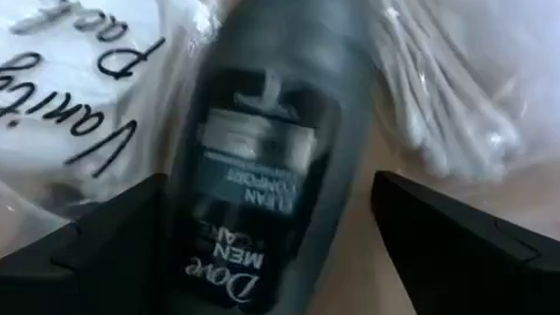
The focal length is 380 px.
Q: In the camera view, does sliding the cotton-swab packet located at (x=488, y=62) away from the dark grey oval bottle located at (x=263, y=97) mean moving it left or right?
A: Right
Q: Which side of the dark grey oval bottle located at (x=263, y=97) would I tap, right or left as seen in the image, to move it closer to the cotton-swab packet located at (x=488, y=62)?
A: Left
